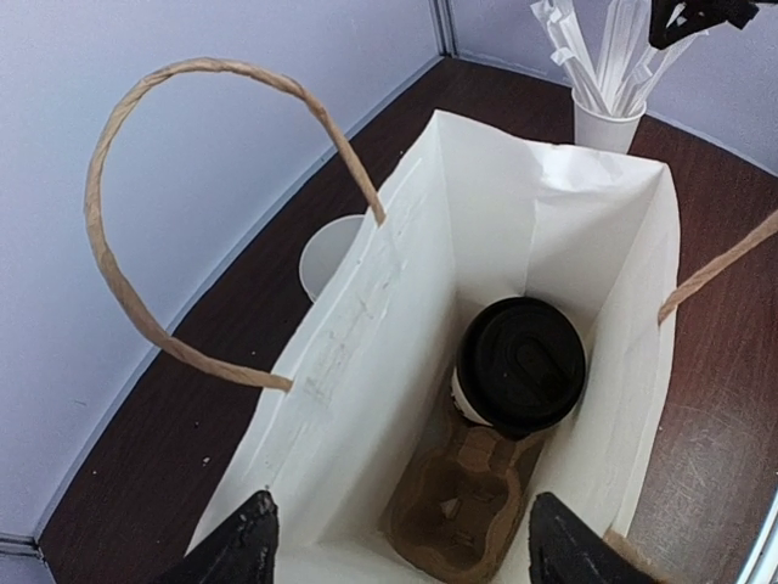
the black lid seen at x=519, y=359 sideways distance from gripper: Right: 7cm.
forward distance from fingertips along the tool axis to the black lid seen at x=519, y=359: 15cm.
